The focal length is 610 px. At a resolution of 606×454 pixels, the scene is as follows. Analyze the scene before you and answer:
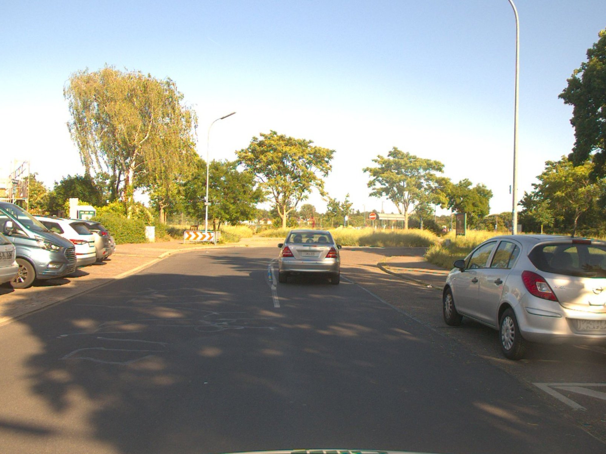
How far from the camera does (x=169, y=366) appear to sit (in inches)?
264

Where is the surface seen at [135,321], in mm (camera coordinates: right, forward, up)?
(-2678, 9804, -1435)

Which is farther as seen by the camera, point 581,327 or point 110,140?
point 110,140

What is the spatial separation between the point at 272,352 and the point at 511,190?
1338cm

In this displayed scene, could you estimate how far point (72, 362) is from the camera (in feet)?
22.5

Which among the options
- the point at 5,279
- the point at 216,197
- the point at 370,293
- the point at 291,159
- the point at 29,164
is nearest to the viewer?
the point at 5,279

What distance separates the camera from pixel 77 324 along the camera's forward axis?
368 inches

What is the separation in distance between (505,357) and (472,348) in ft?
1.78

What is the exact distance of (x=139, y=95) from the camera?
46.9m

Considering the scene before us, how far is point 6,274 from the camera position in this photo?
40.5ft

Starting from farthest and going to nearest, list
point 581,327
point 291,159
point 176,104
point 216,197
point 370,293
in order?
point 291,159 → point 216,197 → point 176,104 → point 370,293 → point 581,327

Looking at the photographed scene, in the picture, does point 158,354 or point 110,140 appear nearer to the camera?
point 158,354

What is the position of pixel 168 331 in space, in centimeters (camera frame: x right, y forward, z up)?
(-193, 881, -144)

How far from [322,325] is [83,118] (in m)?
42.6

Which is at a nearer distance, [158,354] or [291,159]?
[158,354]

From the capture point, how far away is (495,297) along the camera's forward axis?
8002mm

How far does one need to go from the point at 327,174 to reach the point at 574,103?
1693 inches

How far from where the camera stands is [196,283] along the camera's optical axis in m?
16.3

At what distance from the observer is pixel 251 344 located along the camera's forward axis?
26.2 feet

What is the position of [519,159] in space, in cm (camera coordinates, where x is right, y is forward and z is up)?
(661, 1863, 197)

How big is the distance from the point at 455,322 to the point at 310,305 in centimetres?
324

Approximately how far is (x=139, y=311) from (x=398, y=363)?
548 centimetres

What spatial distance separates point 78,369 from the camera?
6.49 meters
